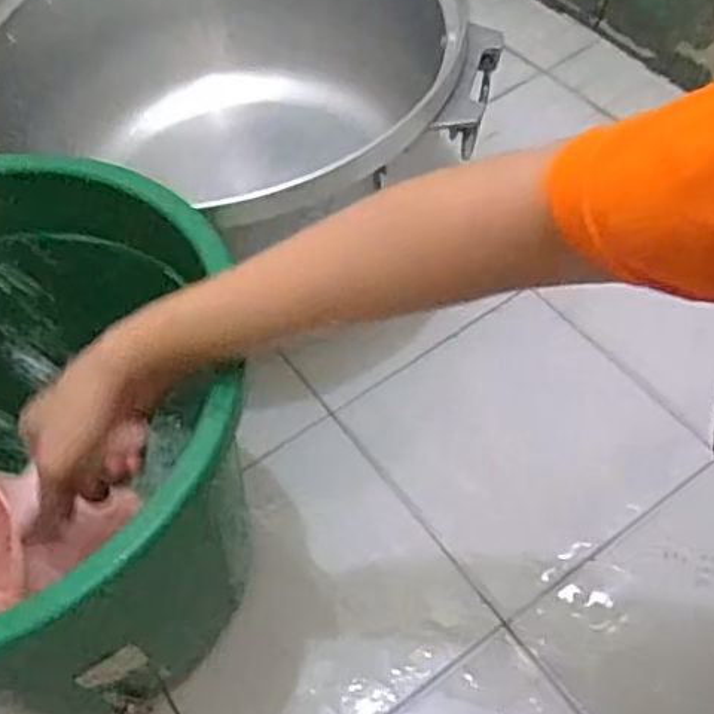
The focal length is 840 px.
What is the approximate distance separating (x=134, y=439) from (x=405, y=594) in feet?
1.073

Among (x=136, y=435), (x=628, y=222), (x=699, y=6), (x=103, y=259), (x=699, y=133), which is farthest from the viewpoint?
(x=699, y=6)

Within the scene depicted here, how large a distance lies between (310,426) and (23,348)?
27.8cm

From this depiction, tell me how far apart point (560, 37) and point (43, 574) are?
94.3 cm

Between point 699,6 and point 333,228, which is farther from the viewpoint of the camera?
point 699,6

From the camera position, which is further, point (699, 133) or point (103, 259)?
point (103, 259)

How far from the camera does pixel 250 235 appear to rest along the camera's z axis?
2.103ft

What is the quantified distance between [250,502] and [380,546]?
124 mm

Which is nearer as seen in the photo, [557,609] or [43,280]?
[43,280]

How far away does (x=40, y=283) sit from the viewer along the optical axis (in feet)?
2.042

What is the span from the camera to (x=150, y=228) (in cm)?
61.0

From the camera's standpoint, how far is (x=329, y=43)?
962 millimetres

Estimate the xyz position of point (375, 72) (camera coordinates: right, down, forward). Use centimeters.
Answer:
(2.1, -32.4, 95.4)

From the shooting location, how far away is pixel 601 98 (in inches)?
41.34

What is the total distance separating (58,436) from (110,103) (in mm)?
613

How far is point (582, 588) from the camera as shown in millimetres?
702

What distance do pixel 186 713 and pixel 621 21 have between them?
0.941m

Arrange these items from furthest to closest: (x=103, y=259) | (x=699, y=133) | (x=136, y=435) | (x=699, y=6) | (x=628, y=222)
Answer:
(x=699, y=6), (x=103, y=259), (x=136, y=435), (x=628, y=222), (x=699, y=133)

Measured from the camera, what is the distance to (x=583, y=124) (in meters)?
1.036

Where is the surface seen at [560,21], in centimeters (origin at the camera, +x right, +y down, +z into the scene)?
(27.5, -45.5, 113.9)

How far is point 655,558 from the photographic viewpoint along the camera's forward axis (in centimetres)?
70.6

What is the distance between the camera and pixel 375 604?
717 millimetres

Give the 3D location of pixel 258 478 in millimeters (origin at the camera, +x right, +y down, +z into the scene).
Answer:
(-91, 111, 779)
